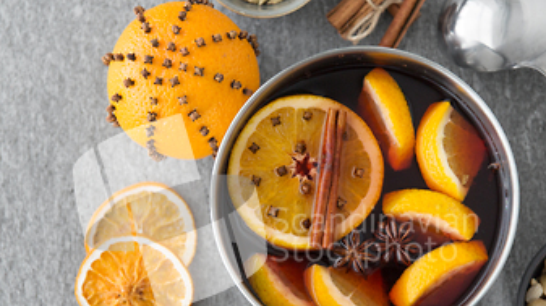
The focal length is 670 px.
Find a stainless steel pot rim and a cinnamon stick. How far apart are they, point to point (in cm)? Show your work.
Stainless steel pot rim: pixel (279, 83), depth ≈ 34.5 cm
Cinnamon stick: pixel (323, 178), depth ≈ 34.6 cm
Offset in the image plane ≈ 5.4 cm
Depth offset = 34.6 - 34.5 = 0.1 cm
Total distance = √(offset in the image plane² + depth offset²) = √(5.4² + 0.1²) = 5.4 cm
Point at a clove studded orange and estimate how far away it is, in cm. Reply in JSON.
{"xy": [180, 78], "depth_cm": 34.9}
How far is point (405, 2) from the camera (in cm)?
39.1
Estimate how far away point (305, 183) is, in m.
0.349
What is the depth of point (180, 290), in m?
0.395
